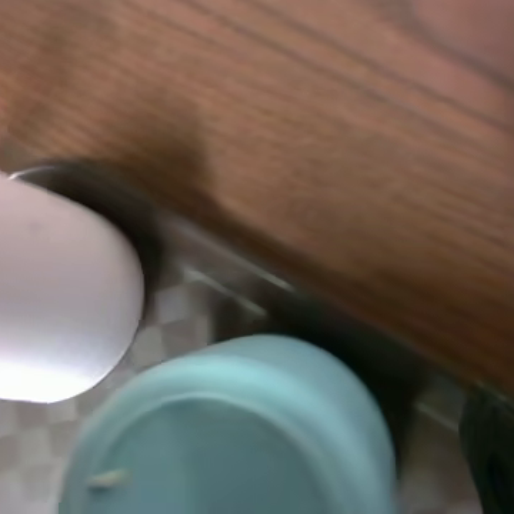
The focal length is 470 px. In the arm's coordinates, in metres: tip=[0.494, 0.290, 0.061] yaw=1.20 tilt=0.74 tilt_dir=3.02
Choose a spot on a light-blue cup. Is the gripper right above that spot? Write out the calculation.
Light-blue cup: at (230, 429)
Going straight down, the gripper lands at: (224, 425)
Gap right in the image ≈ 0.005 m
Gap up in the image ≈ 0.001 m
Image right, in the arm's axes = (cos(yaw), sin(yaw)) = (cos(1.20), sin(1.20)) = (0.362, 0.932)
Image up, in the arm's axes = (-sin(yaw), cos(yaw)) = (-0.932, 0.362)
Move = gap right × image right + gap up × image up = 0.005 × (0.362, 0.932) + 0.001 × (-0.932, 0.362) = (0.001, 0.005) m
New position = tip + move = (0.494, 0.290) + (0.001, 0.005) = (0.495, 0.295) m
Distance to move = √(0.001² + 0.005²) = 0.005 m
Lined up (within 0.02 m)? 0.005 < 0.02, so yes
